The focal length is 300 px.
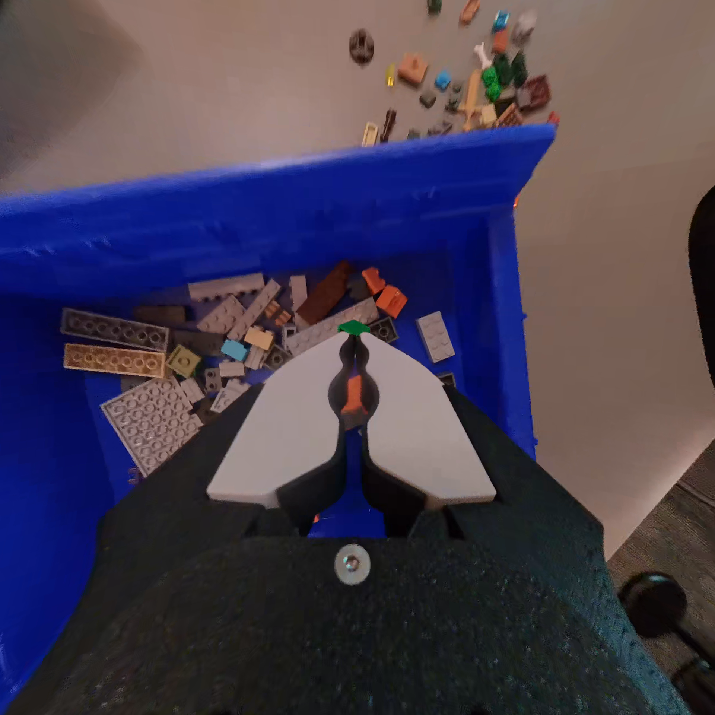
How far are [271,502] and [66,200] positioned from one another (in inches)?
4.73

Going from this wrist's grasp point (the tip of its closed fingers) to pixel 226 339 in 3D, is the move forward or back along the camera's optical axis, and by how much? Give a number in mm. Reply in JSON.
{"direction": "forward", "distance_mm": 60}

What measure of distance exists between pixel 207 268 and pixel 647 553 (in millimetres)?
1619

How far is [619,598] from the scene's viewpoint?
106.5cm

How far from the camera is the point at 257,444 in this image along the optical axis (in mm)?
74

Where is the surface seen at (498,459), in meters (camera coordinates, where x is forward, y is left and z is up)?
(0.072, -0.034, -0.025)

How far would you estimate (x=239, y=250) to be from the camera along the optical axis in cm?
16.0

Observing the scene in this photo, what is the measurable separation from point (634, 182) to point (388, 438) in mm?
271

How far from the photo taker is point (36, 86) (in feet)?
0.607

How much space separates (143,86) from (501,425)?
12.03 inches

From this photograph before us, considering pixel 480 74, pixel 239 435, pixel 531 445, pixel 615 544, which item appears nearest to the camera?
pixel 239 435

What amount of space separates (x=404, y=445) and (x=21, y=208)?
0.145 m

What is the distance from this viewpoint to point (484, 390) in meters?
0.193

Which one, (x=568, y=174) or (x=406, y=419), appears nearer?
(x=406, y=419)

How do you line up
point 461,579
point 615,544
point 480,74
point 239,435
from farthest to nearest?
point 615,544 → point 480,74 → point 239,435 → point 461,579

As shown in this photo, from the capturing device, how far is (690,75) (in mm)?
205

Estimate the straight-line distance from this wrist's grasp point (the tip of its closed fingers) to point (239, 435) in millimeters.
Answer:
79

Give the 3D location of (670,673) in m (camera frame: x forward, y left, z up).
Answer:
(1.154, -1.205, -1.217)

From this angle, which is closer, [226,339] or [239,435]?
[239,435]

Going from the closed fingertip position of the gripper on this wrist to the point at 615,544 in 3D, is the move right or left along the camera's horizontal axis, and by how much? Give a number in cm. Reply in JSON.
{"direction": "right", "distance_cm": 20.8}

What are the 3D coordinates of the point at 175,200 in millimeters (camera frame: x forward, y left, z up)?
(109, 66, 57)

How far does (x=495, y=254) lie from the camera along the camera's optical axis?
16.3cm

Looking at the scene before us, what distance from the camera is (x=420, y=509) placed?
0.212ft

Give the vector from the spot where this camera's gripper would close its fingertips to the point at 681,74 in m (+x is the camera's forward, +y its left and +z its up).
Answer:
(0.060, -0.222, 0.183)

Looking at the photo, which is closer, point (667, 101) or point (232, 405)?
point (232, 405)

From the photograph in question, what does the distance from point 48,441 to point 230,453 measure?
0.188m

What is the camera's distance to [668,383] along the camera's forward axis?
0.229 meters
